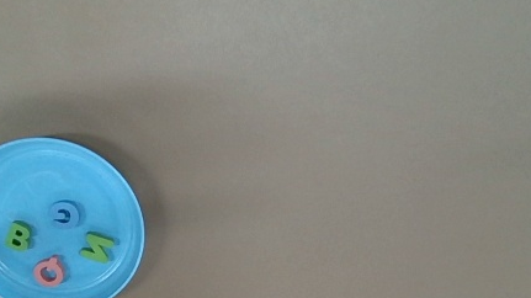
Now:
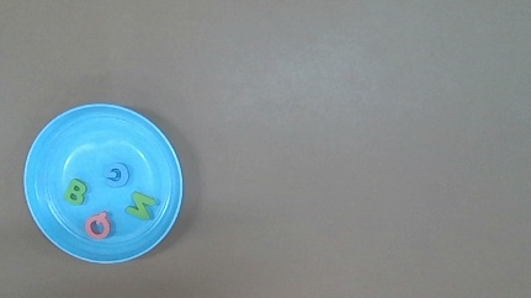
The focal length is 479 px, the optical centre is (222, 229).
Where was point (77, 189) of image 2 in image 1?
[19, 233]
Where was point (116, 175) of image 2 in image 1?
[64, 216]
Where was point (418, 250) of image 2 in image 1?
[406, 272]
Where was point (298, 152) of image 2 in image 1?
[275, 176]
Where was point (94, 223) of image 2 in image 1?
[44, 270]
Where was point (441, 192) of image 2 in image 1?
[433, 211]
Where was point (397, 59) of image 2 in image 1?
[388, 65]
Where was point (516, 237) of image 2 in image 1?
[509, 252]
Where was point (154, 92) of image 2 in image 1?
[100, 116]
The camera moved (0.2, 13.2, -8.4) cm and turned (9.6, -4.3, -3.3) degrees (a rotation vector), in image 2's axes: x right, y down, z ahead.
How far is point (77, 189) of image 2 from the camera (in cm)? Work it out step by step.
Match in image 1: (19, 233)
Lens distortion: small
Without the rotation = (19, 233) rotated by (-9.6, 4.3, 3.3) degrees = (56, 302)
Disparity in y = 302 - 189 = 113 px
Pixels from centre = 302 - 229 = 73 px
Depth = (focal length * move down - pixels from centre * move ahead) / disparity = (479 * 13.2 - 73 * (-8.4)) / 113 = (6322.8 - (-613.2)) / 113 = 6936 / 113 = 61.4 cm
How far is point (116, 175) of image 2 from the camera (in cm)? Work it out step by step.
Match in image 1: (64, 216)
Lens distortion: small
Without the rotation = (64, 216) rotated by (-9.6, 4.3, 3.3) degrees = (101, 288)
Disparity in y = 288 - 175 = 113 px
Pixels from centre = 288 - 229 = 59 px
Depth = (focal length * move down - pixels from centre * move ahead) / disparity = (479 * 13.2 - 59 * (-8.4)) / 113 = (6322.8 - (-495.6)) / 113 = 6818.4 / 113 = 60.3 cm
